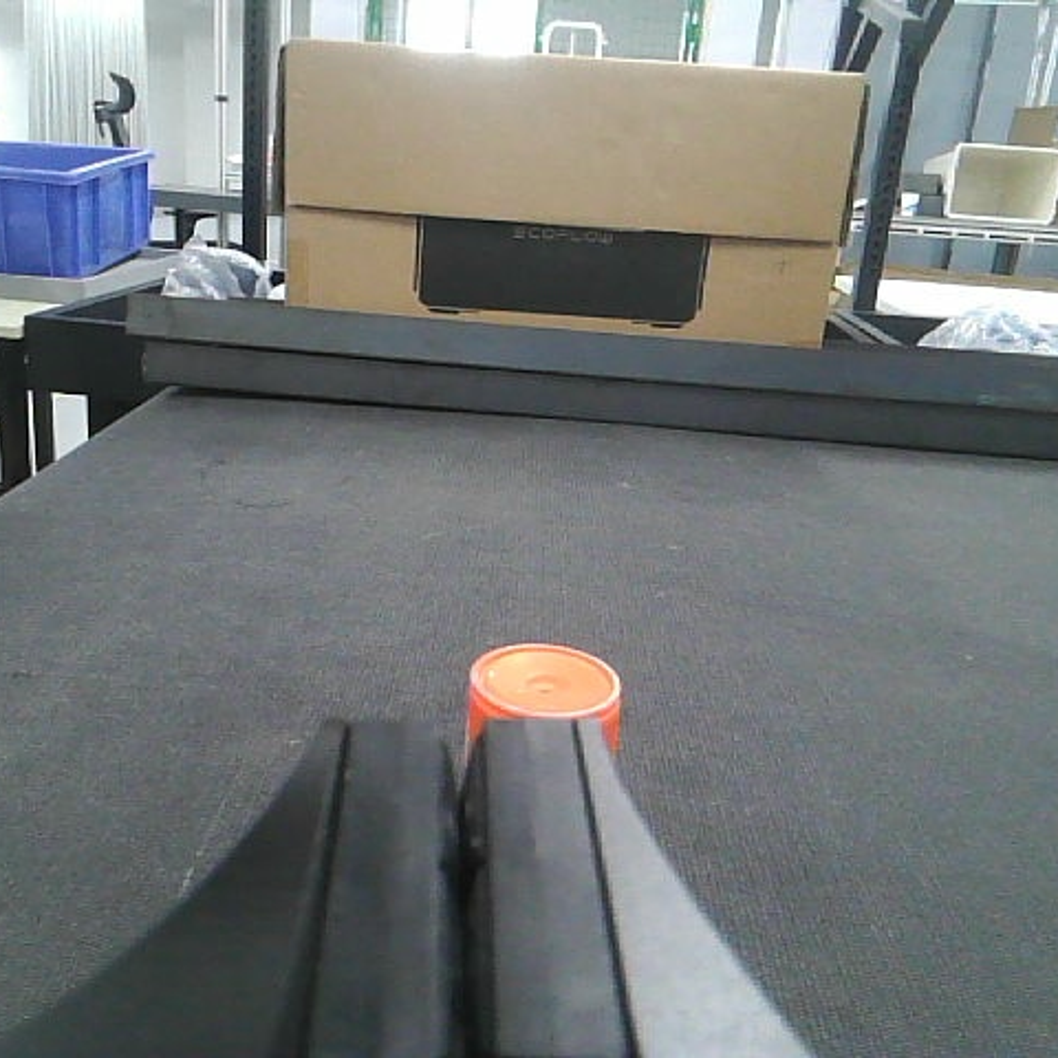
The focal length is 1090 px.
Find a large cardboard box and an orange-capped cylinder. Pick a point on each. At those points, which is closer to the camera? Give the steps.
Large cardboard box: at (565, 186), depth ≈ 88.6 cm
Orange-capped cylinder: at (543, 695), depth ≈ 32.7 cm
Comparison: 32.7 < 88.6
Answer: orange-capped cylinder
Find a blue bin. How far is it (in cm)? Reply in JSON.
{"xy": [5, 199], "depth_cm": 148.0}
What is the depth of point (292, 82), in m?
0.869
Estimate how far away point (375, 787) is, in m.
0.094
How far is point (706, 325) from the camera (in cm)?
93.0
